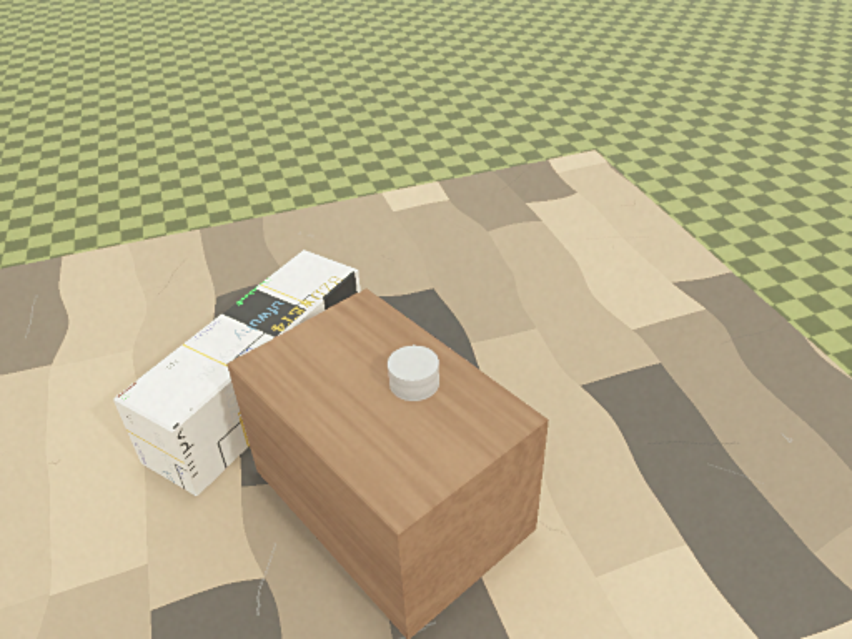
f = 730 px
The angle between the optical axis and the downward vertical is 50°.
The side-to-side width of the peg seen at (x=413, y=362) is 1.3 centimetres.
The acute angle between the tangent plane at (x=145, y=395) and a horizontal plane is 0°.
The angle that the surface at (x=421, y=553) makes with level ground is 90°.
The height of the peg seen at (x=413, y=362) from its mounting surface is 0.7 centimetres.
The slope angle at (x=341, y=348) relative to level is 0°.
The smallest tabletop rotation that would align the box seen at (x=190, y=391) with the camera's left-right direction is 58°.
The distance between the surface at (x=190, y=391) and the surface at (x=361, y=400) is 5.9 centimetres.
